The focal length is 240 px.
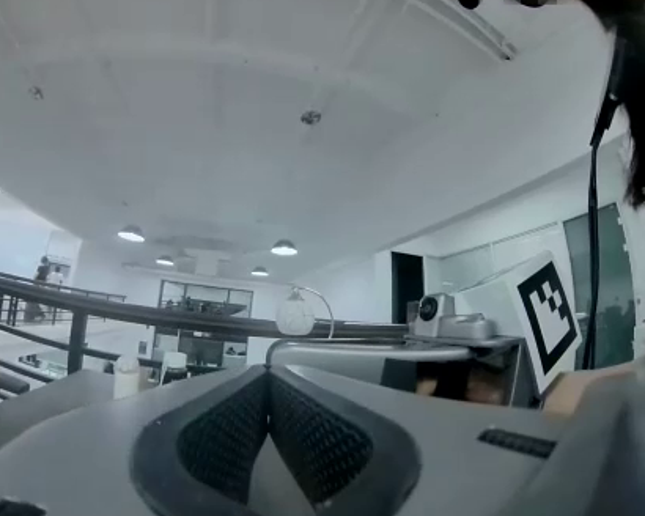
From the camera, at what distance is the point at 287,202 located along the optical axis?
422.7 cm

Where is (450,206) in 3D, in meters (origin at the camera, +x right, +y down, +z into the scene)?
(1.572, -0.601, 2.797)

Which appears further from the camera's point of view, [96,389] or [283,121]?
[283,121]

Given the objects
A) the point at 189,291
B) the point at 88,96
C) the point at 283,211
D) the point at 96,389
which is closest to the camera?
the point at 96,389

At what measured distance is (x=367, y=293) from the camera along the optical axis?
14.987ft

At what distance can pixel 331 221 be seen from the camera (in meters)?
4.88

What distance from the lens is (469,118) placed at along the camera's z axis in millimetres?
2516

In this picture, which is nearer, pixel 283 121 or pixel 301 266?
pixel 283 121

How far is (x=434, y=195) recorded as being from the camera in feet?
9.82

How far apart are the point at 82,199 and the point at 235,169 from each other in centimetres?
338.7

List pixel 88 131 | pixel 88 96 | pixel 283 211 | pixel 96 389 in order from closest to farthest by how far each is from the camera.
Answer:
pixel 96 389, pixel 88 96, pixel 88 131, pixel 283 211

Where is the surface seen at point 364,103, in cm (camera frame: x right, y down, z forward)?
(57.7, -187.7, 263.7)

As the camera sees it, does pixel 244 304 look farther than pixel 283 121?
Yes

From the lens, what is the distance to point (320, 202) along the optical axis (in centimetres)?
432.4

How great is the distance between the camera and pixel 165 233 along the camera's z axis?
186.91 inches

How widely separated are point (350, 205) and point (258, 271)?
3.16 m

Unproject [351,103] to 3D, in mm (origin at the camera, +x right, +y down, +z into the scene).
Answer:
(421, -1876, 2629)

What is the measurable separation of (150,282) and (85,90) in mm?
4963

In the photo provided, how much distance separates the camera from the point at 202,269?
18.968 ft

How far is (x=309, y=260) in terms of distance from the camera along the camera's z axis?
19.917 ft

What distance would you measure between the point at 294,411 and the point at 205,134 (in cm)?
355.5

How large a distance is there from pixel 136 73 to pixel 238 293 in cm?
555.2

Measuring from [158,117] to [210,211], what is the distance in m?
2.12
